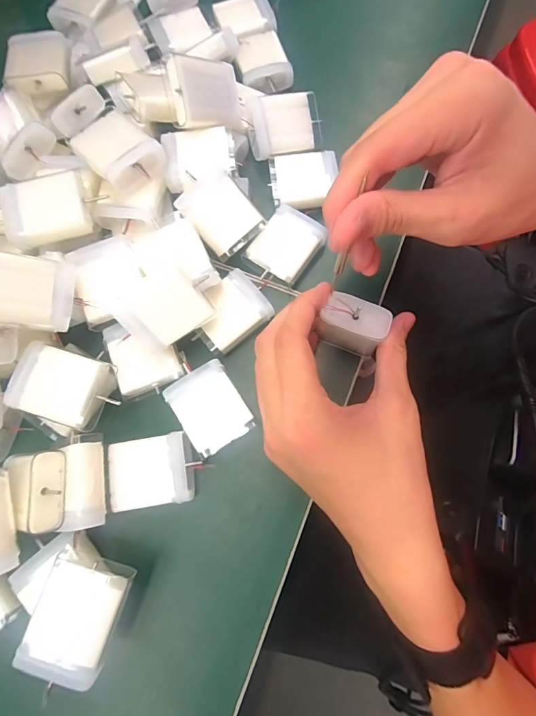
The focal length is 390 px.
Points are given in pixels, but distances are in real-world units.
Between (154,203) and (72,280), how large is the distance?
76 mm

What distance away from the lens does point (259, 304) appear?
259mm

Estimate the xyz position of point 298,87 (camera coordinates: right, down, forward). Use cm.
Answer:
(2.6, -22.9, 31.3)

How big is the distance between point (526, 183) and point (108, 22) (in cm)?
35.3

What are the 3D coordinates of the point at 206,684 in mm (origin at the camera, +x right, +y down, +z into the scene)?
(-34, 184, 232)

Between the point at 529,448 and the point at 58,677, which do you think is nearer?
the point at 58,677

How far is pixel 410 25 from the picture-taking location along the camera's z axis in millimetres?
330

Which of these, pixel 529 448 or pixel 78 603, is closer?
pixel 78 603

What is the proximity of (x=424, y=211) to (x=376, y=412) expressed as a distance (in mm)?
105

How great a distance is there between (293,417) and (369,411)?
4.7 cm

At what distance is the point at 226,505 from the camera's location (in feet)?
0.826

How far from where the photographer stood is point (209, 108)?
26.1cm

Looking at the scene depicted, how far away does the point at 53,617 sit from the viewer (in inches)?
8.25

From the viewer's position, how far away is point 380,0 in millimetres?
339

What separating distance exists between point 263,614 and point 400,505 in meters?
0.112

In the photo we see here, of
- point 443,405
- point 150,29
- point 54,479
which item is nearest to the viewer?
point 54,479

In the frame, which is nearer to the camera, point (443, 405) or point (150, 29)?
point (150, 29)

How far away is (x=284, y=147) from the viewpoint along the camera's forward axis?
282mm

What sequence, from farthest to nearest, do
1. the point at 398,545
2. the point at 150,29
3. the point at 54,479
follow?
the point at 150,29, the point at 54,479, the point at 398,545

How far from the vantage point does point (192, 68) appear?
248mm

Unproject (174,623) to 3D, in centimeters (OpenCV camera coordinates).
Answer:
(-5.4, 15.6, 24.0)

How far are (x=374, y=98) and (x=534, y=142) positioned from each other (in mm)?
200

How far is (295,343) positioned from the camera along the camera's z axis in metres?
0.198
